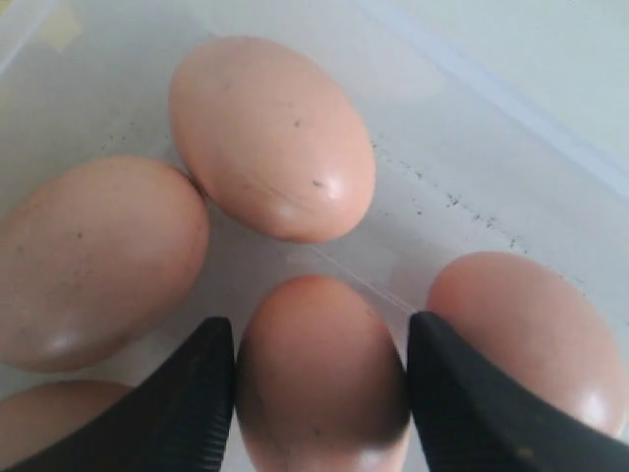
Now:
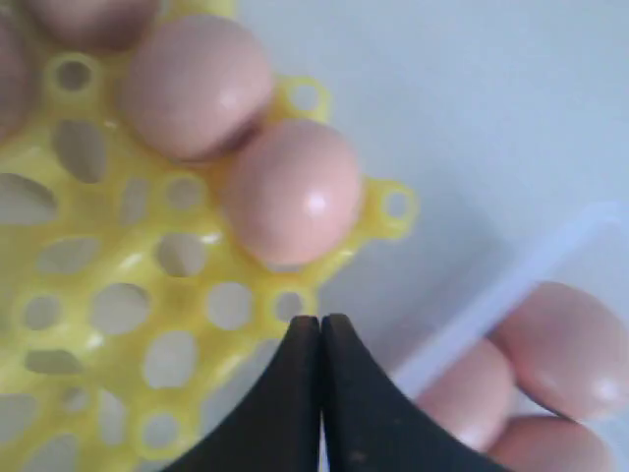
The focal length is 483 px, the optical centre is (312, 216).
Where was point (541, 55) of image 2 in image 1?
out of view
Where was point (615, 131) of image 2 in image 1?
out of view
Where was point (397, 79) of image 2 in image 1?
out of view
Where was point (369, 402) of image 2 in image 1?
on the gripper
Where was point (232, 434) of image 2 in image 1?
on the gripper
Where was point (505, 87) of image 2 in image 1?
out of view
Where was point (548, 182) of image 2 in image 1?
out of view
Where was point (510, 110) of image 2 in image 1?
out of view
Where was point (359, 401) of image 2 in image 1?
on the gripper
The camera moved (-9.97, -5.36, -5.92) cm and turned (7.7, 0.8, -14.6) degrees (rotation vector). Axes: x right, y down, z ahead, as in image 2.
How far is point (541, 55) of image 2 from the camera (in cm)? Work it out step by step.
In image 1: out of view, so can't triangulate
Depth ≈ 22.6 cm
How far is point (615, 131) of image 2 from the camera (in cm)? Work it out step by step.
In image 1: out of view, so can't triangulate
Depth ≈ 23.0 cm
